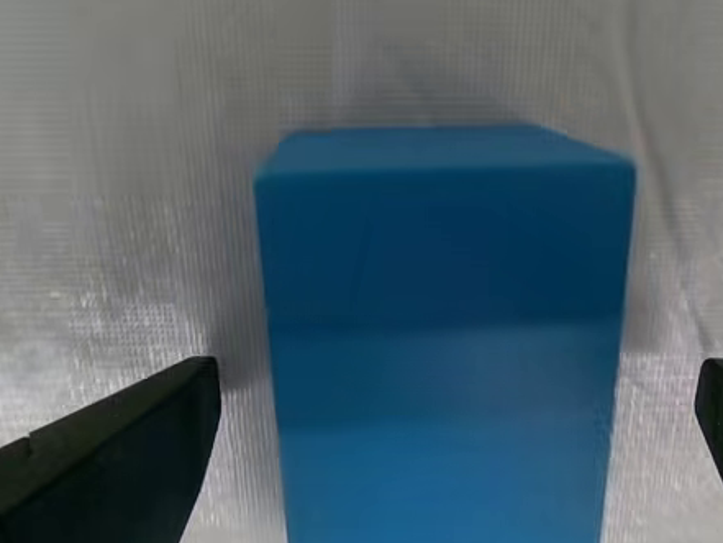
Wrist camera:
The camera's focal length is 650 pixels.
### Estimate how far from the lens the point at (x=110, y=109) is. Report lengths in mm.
102

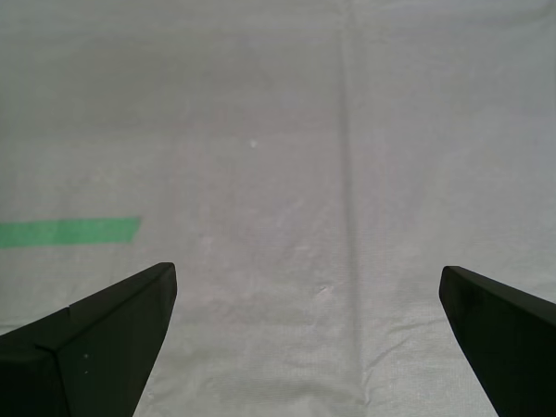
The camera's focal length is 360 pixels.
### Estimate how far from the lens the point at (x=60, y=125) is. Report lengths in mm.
288

